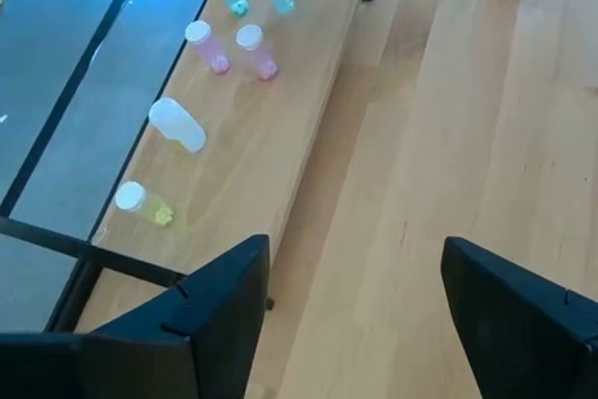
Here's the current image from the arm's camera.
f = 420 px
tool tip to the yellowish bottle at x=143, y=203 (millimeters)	316
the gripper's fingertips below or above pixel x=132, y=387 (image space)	above
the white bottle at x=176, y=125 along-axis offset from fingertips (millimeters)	302
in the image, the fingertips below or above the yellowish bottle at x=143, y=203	below
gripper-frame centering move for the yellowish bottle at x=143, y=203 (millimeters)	171 to the left, 87 down
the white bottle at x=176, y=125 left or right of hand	left
